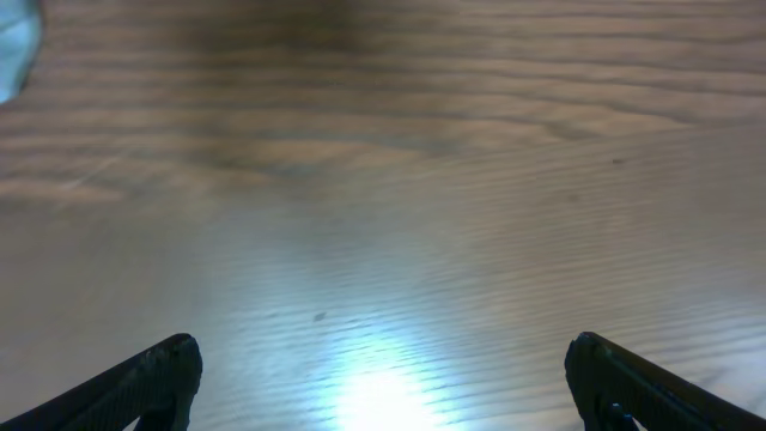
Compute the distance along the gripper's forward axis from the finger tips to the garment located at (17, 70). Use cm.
About 12.0 cm
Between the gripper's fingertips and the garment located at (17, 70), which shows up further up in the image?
The garment located at (17, 70)
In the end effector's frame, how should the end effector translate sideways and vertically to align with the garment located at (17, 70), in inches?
Left 6.8 in, then up 2.1 in
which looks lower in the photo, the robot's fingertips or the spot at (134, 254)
The robot's fingertips
